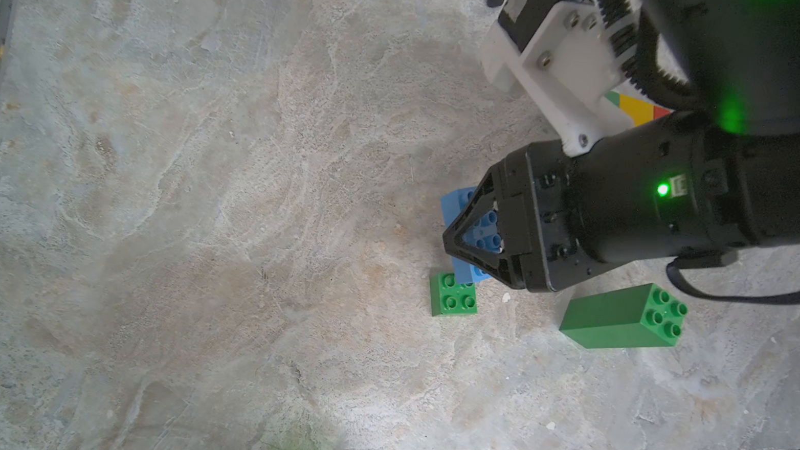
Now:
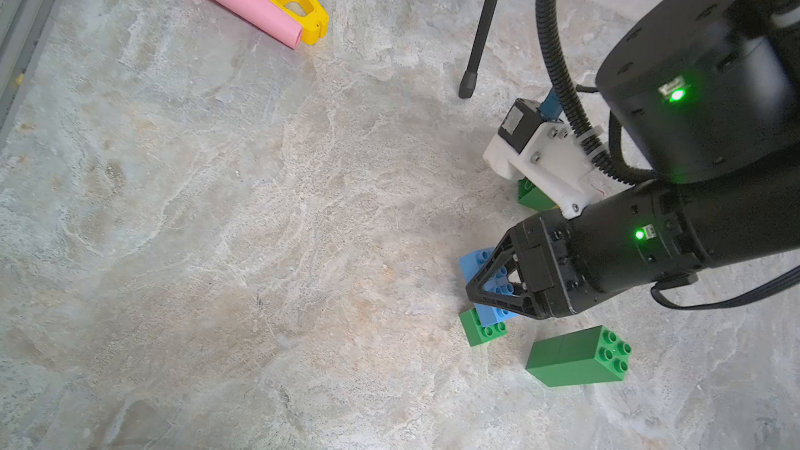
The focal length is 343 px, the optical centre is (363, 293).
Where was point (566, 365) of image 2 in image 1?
[606, 329]
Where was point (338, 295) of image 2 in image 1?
[348, 262]
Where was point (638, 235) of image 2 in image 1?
moved
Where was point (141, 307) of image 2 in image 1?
[147, 289]
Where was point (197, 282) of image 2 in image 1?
[199, 259]
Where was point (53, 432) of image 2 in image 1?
[81, 413]
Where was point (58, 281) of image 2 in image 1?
[65, 268]
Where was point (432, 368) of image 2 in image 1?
[452, 335]
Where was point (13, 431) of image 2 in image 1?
[45, 414]
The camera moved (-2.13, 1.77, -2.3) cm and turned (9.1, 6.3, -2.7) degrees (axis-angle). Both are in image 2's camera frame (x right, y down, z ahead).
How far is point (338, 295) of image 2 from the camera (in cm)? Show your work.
In image 1: (348, 262)
Lens distortion: small
Corrected for the turn = (348, 262) rotated by (-9.1, -6.3, 2.7) degrees = (310, 315)
Parallax in x = 310 - 338 = -28 px
Pixels from centre = 310 - 363 = -53 px
Depth = (focal length · move right - pixels from centre · move ahead) / parallax = (343 · (-2.13) - (-53) · (-2.3)) / (-28) = (-730.59 - 121.9) / (-28) = -852.49 / (-28) = 30.4 cm
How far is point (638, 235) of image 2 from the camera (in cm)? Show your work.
In image 1: it moved, so can't triangulate
Estimated depth ≈ 20.5 cm
